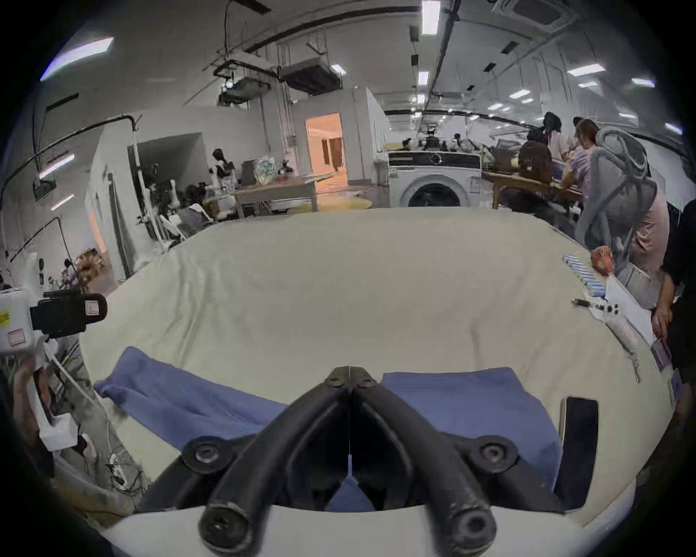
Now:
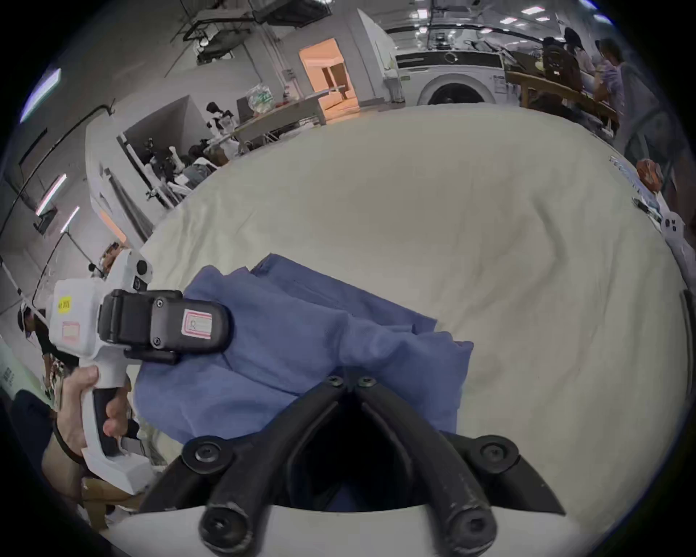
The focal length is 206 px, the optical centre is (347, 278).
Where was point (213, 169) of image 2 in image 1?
[206, 220]
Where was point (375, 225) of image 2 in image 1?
[351, 343]
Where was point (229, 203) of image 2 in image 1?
[227, 280]
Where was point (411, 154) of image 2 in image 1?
[385, 275]
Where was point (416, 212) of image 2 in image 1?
[381, 336]
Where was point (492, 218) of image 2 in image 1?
[434, 343]
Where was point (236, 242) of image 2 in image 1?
[239, 328]
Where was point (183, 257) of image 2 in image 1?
[183, 321]
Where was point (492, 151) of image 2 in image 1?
[450, 274]
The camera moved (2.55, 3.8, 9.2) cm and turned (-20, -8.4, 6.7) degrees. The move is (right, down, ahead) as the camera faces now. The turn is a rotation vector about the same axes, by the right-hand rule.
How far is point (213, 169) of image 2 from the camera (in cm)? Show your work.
In image 1: (206, 220)
Lens distortion: too large to triangulate
Depth ≈ 164.8 cm
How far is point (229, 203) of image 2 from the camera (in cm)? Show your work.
In image 1: (227, 280)
Lens distortion: too large to triangulate
Depth ≈ 40.1 cm
